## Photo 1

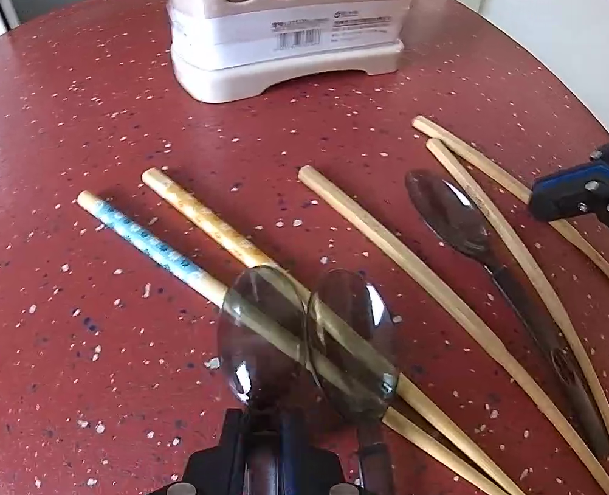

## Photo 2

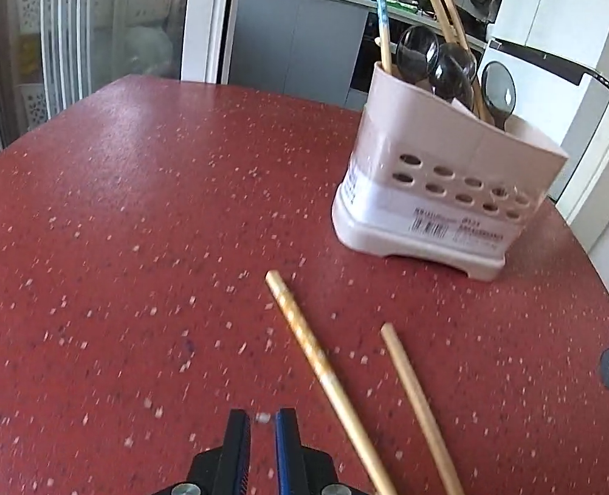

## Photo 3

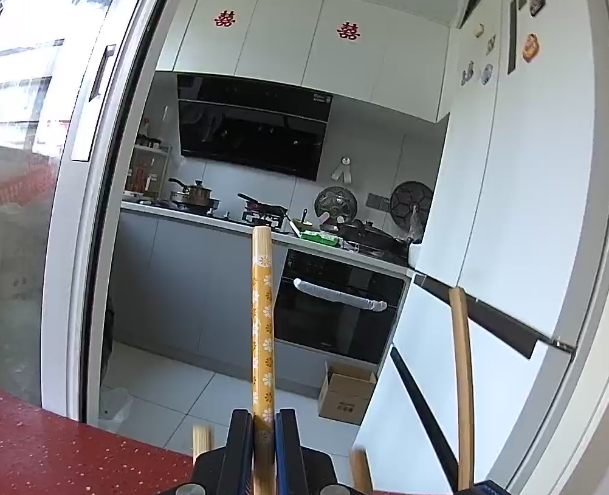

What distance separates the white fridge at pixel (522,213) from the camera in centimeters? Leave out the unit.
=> 63.3
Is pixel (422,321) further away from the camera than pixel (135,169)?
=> No.
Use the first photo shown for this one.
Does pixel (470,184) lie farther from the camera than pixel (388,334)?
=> Yes.
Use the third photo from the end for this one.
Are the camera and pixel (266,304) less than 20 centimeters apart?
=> Yes.
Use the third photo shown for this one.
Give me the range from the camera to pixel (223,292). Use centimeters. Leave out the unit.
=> 182.5
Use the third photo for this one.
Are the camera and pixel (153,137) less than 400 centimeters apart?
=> Yes.
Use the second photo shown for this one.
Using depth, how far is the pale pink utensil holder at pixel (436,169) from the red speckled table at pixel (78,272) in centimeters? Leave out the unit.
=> 24.4
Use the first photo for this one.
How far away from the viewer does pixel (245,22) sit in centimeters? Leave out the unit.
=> 17.5
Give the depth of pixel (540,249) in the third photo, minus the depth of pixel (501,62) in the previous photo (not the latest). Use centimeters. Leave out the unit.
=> -45.5
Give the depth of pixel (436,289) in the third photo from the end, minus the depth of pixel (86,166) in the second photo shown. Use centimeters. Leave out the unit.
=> -16.3
